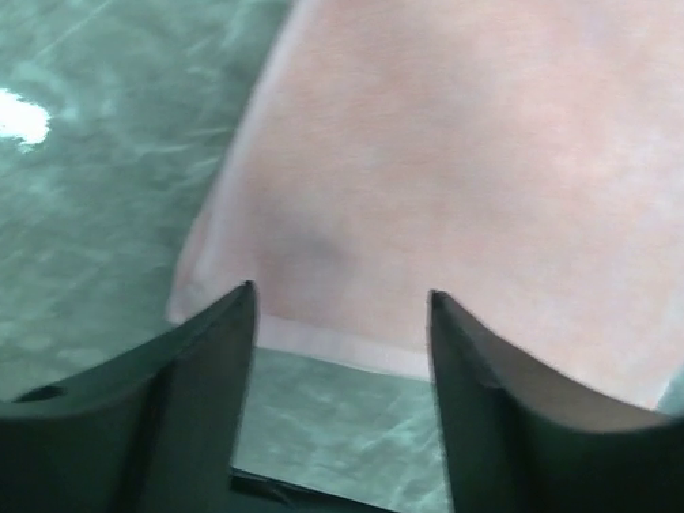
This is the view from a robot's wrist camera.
- camera depth of the point at column 98, row 256: 20.9 cm
- farther from viewpoint the point at column 653, row 441 vs the point at column 204, row 388: the point at column 204, row 388
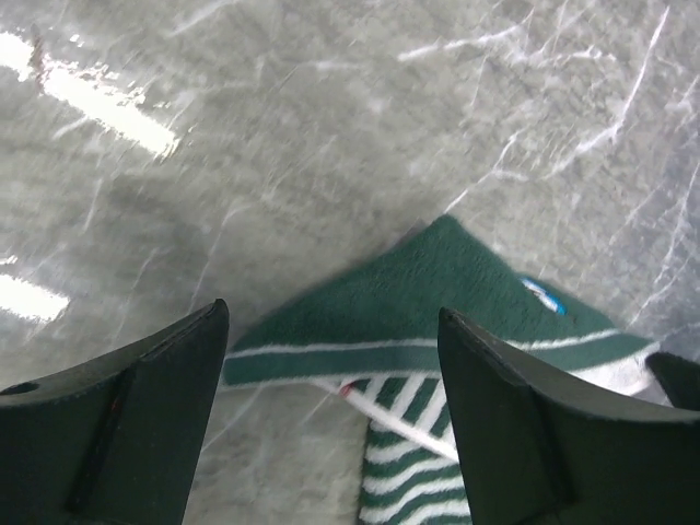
- camera depth of the point at column 257, row 206: 18.6 cm
- farther from viewpoint the point at column 256, row 415 vs the point at column 124, row 207: the point at column 256, row 415
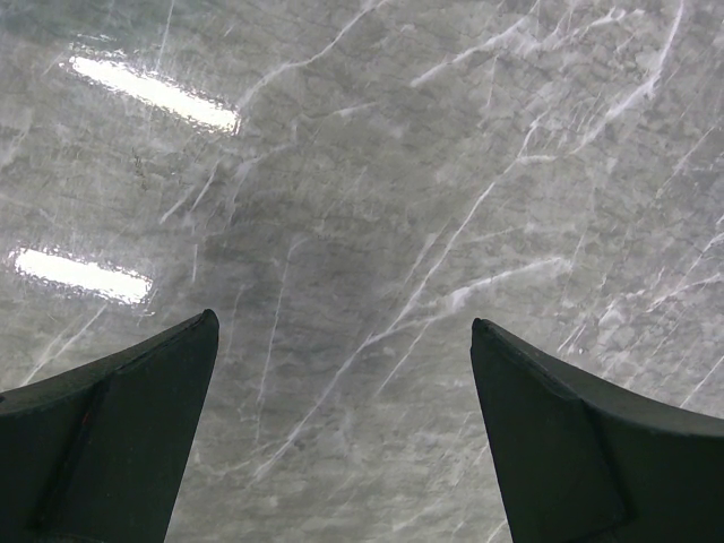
- camera depth of the point at column 233, row 526: 27.1 cm
- farther from viewpoint the point at column 551, row 100 vs the point at column 32, row 494: the point at column 551, row 100
